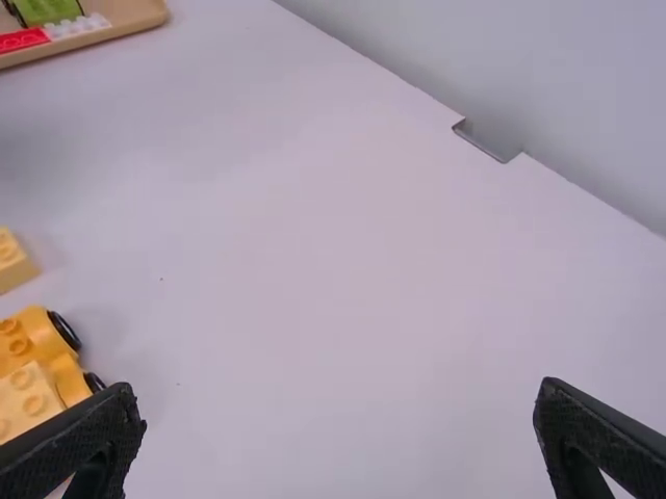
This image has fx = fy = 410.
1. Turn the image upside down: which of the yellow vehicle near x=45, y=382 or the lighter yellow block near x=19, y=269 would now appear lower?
the lighter yellow block
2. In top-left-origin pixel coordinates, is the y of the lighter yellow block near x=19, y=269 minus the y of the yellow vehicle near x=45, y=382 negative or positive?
negative
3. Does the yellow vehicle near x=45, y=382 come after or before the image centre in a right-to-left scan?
after
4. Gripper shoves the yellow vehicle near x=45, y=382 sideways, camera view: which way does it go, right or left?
left
